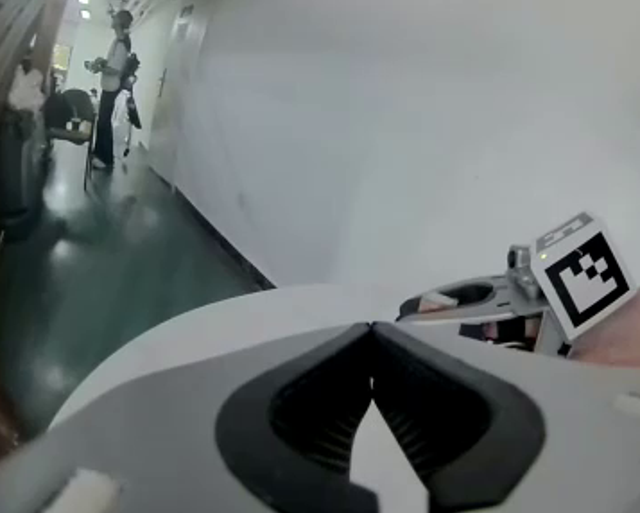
- I need the actual distance from the spot at <475, 323> to the spot at <364, 153>, not the on-screen one. Reply in plain English.
- roughly 0.91 m
- What distance separates the spot at <475, 323> from the camera? Reply in plain English.
- Approximately 0.20 m.
- please estimate depth for the spot at <364, 153>
Reply in plain English.
- 0.99 m or so.
